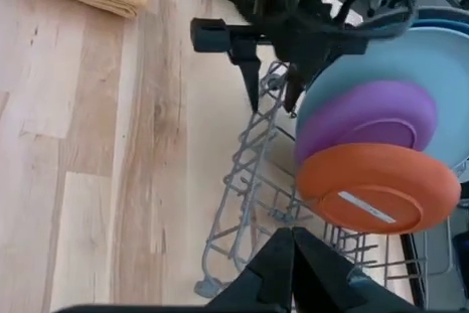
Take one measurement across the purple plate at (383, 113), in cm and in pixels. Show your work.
Actual size ≈ 14.1 cm
Opposite edges: (302, 127), (435, 111)
Size in pixels = √((435 - 302)² + (127 - 111)²) = 134 px
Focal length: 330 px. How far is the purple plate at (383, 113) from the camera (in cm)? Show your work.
Depth = focal length · actual size / size in pixels = 330 · 14.1 / 134 = 34.7 cm
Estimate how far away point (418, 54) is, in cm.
32.3
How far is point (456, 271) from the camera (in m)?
2.259
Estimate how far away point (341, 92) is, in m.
0.341
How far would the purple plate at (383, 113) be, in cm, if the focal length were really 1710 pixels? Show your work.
Depth = focal length · actual size / size in pixels = 1710 · 14.1 / 134 = 179.9 cm
